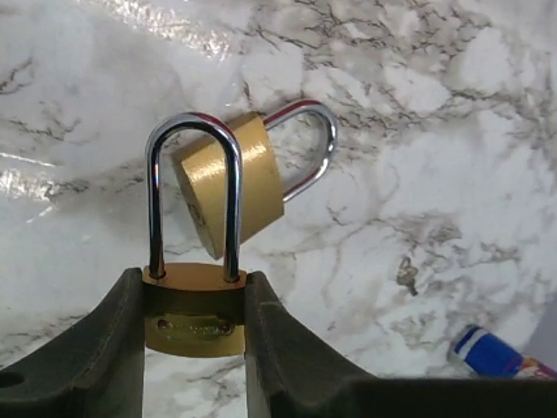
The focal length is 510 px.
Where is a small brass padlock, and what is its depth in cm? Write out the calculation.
Position in the image: (192, 298)
Endpoints: (150, 235), (239, 235)
Size in pixels = 239 - 150 = 89 px
Actual size ≈ 2.5 cm
Depth = focal length * actual size / size in pixels = 510 * 2.5 / 89 = 14.3 cm
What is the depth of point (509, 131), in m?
0.425
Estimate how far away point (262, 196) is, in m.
0.278
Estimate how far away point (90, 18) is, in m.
0.210
